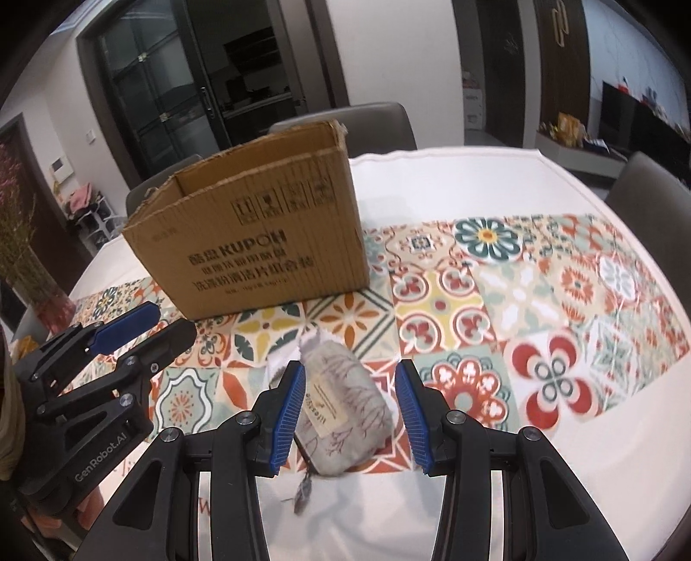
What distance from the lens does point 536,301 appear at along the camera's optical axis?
0.229 m

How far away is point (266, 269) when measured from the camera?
0.798 feet

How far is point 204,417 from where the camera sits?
0.214 meters

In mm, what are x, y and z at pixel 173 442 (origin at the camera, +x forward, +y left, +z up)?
(60, 54, -45)

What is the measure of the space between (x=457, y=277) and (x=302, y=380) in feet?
0.710

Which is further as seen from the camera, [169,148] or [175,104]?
[169,148]

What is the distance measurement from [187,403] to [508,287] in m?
0.361

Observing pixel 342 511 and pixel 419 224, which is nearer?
pixel 342 511

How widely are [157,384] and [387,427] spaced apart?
0.881 feet

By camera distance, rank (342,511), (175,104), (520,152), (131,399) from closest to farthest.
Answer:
(131,399) → (342,511) → (520,152) → (175,104)

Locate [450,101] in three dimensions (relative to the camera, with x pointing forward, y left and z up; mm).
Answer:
(1016, -516, 1004)

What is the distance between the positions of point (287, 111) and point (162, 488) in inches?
137.12

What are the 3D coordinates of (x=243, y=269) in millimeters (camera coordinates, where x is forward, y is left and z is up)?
(240, 101, 27)

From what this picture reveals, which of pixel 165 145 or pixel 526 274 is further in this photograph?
pixel 165 145

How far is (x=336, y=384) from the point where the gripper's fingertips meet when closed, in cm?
7.2

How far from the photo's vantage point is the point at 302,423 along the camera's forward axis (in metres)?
0.190

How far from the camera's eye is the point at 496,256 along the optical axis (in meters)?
0.279

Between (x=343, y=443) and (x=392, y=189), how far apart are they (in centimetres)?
38.5

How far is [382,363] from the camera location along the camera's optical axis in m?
0.225

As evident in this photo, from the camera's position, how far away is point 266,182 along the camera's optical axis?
17.8 cm

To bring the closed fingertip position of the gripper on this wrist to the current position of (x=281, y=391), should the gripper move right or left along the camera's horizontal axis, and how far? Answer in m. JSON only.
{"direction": "left", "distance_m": 0.027}

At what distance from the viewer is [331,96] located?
1087 mm

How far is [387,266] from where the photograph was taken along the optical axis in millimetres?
300

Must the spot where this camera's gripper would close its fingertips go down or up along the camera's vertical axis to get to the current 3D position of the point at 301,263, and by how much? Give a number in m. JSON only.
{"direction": "up", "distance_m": 0.068}

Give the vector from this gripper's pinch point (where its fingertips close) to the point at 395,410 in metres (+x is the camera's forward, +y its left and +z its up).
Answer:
(0.066, -0.035, -0.053)

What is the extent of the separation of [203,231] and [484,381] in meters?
0.272

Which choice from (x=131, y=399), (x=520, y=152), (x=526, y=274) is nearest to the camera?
(x=131, y=399)
